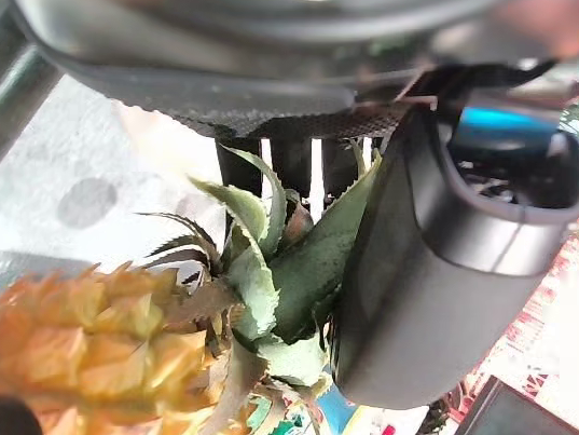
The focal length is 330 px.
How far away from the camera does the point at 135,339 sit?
0.306 ft

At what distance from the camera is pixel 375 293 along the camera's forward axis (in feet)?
0.22

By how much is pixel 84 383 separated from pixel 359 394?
0.07 meters

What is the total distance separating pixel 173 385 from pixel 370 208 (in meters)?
0.07

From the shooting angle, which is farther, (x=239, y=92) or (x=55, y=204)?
(x=55, y=204)

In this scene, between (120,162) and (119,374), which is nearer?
(119,374)

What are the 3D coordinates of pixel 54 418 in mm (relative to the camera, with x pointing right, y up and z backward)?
(-56, -48, -80)

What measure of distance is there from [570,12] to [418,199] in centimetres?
3.0

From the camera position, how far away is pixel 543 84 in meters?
0.05

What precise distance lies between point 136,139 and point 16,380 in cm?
23.1

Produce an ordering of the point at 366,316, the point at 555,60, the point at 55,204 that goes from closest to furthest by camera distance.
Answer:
the point at 555,60 → the point at 366,316 → the point at 55,204

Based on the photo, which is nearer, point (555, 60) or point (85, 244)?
point (555, 60)

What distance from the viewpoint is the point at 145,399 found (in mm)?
86

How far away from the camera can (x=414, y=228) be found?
5.3 cm

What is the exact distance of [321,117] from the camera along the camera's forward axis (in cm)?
6.8

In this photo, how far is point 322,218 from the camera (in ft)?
0.28

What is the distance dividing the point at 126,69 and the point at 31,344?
79 millimetres

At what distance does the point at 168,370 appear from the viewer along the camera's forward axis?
89 millimetres

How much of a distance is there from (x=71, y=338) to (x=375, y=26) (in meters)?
0.10

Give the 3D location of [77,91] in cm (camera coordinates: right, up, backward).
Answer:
(-14.5, 8.6, -24.4)

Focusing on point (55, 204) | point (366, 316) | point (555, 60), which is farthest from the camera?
point (55, 204)

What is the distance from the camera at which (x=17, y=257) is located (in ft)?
0.88

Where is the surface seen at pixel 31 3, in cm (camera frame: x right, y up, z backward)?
(-3.5, 2.9, -4.9)
